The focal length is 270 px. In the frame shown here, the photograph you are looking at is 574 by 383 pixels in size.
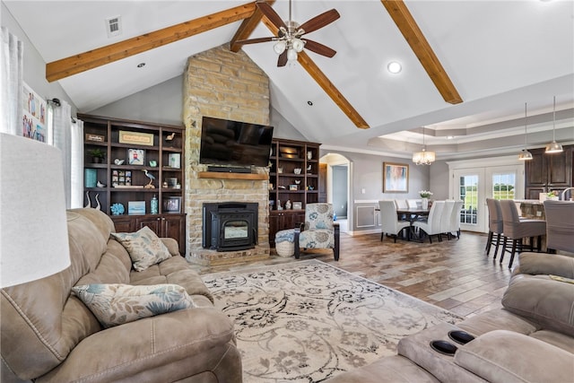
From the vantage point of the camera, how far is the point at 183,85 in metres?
5.14

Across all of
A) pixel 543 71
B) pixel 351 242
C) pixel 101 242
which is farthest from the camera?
pixel 351 242

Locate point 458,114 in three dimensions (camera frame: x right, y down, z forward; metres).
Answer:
(2.69, -1.21, 4.24)

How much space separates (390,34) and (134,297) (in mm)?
3956

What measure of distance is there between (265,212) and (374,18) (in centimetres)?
360

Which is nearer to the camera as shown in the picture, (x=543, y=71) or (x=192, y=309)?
(x=192, y=309)

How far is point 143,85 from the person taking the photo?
15.3 feet

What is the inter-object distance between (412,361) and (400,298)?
86.6 inches

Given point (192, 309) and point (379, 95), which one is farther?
point (379, 95)

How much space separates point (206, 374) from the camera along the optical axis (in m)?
1.15

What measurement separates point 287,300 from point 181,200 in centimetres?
293

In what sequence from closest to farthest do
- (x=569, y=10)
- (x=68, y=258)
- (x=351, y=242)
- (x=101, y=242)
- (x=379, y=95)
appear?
(x=68, y=258)
(x=101, y=242)
(x=569, y=10)
(x=379, y=95)
(x=351, y=242)

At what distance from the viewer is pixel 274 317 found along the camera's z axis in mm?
2543

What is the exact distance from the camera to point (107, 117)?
4.33m

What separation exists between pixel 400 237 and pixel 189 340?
6.87 meters

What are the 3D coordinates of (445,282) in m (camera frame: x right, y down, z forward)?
(2.09, 1.20, 3.58)

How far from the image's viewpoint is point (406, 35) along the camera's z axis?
3320 mm

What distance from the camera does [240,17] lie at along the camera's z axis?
12.6ft

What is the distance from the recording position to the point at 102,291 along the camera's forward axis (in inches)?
48.0

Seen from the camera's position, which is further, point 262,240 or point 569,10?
point 262,240

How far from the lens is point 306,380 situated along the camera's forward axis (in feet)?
5.58

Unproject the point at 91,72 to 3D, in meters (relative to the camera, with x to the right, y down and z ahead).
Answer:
(-2.33, -1.42, 3.23)

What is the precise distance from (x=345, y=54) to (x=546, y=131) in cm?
544
